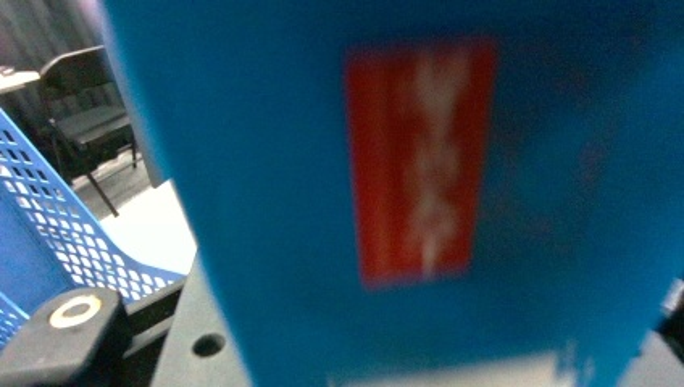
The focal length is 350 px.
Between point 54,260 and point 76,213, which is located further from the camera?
point 54,260

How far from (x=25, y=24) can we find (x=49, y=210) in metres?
2.399

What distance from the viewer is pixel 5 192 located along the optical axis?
1.127 ft

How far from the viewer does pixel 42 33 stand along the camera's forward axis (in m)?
2.024

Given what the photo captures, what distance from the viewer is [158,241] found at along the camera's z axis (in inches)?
19.72

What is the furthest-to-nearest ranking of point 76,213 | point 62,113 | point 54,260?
point 62,113, point 54,260, point 76,213

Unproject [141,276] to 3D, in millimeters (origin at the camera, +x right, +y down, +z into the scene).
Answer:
(-197, 81, 342)

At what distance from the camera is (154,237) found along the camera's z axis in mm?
510

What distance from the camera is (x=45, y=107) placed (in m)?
1.554

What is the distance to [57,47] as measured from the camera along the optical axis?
82.13 inches

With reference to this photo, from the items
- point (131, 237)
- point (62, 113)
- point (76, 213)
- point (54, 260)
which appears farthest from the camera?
point (62, 113)

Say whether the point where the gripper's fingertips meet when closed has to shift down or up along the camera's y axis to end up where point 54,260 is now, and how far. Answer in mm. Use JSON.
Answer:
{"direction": "down", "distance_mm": 80}

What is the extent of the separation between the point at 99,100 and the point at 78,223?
2.057 m

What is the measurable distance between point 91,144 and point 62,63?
1.206 ft

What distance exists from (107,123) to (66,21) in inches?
34.68

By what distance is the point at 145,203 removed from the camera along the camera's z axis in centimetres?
59.1

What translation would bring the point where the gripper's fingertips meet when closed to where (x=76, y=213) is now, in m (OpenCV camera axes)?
(-0.253, 0.023, 0.216)

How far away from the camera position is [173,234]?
510mm

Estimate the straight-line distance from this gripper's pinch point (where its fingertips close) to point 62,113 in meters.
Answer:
2.306

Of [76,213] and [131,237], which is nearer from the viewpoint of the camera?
[76,213]

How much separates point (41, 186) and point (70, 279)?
0.151m

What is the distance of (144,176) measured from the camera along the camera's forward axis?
2167 millimetres

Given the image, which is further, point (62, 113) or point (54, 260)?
point (62, 113)

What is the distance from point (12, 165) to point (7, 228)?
0.281 ft

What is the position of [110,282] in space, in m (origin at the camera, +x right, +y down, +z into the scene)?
(-0.252, 0.097, 0.378)

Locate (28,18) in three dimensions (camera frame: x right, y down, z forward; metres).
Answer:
(-1.765, -0.987, 1.961)
